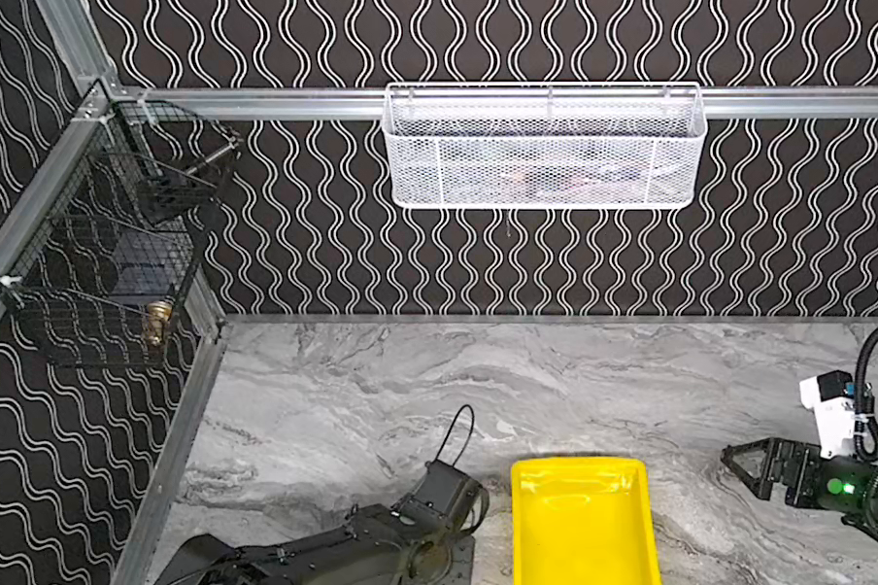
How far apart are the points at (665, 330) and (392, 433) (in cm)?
48.7
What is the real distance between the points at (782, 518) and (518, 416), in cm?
40.3
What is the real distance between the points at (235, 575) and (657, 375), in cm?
78.8
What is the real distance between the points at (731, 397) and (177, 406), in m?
0.886
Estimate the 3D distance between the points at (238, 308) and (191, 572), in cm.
86.8
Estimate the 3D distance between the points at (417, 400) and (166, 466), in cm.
39.5
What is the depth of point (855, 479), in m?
0.712
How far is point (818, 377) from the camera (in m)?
0.770
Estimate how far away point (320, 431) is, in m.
1.094
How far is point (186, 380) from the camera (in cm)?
120.7
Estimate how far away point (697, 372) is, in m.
1.169
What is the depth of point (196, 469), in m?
1.048
